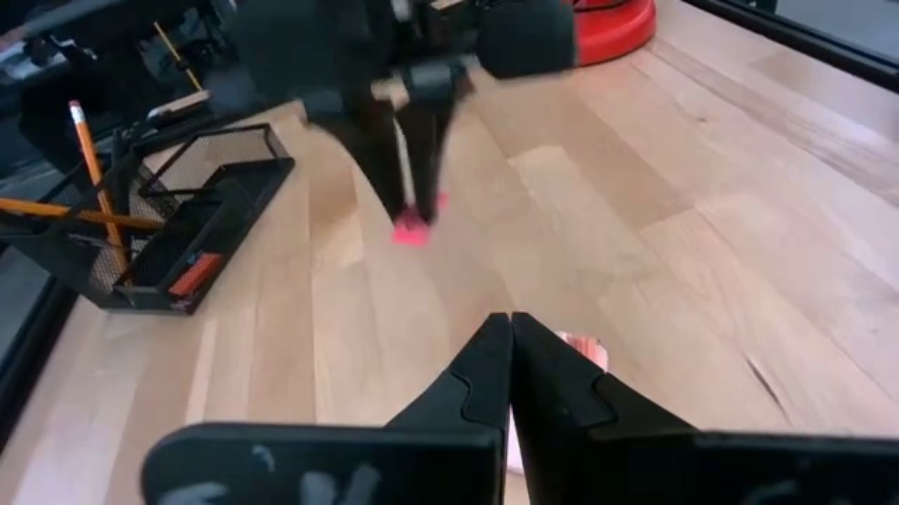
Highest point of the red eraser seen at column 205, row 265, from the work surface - 0.019 meters
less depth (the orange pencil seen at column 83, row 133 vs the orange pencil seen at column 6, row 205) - the orange pencil seen at column 6, row 205
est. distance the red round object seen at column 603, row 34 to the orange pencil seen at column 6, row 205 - 0.519 meters
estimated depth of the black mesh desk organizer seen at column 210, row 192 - 0.419 meters
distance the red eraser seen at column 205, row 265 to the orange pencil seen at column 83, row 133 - 0.150 meters
